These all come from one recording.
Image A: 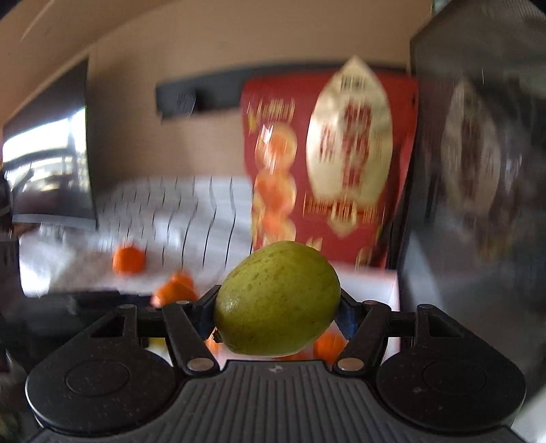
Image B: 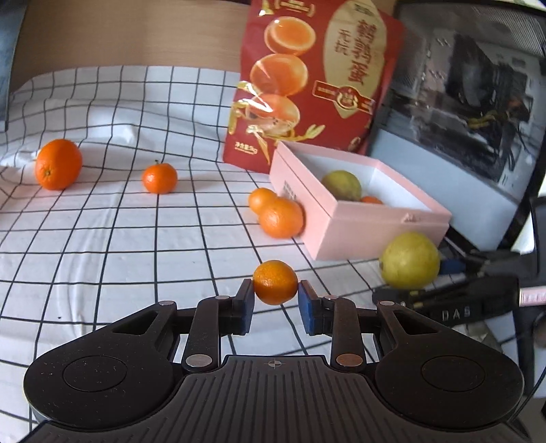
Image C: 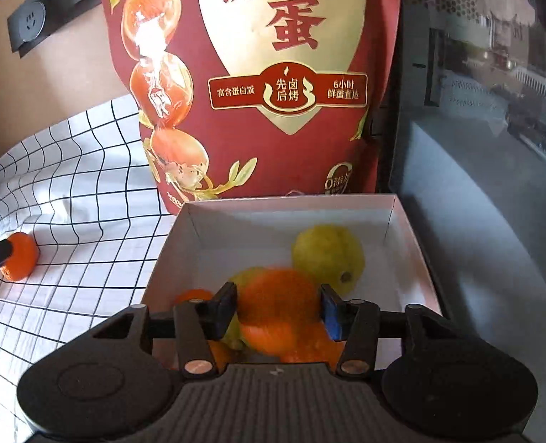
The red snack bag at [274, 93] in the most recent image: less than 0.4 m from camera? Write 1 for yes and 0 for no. 1
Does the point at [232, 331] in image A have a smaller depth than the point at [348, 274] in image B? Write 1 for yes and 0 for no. 1
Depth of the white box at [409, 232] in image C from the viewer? 0.186 m
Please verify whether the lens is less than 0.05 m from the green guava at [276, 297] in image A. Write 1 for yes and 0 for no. 0
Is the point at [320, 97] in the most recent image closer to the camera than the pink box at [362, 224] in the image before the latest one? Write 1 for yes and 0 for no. 1
